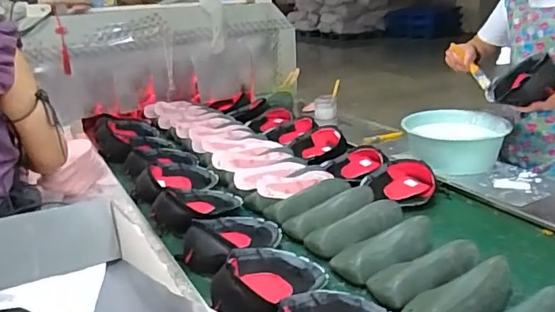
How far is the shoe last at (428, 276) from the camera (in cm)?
97.0
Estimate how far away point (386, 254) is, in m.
1.002
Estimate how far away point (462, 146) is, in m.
1.500
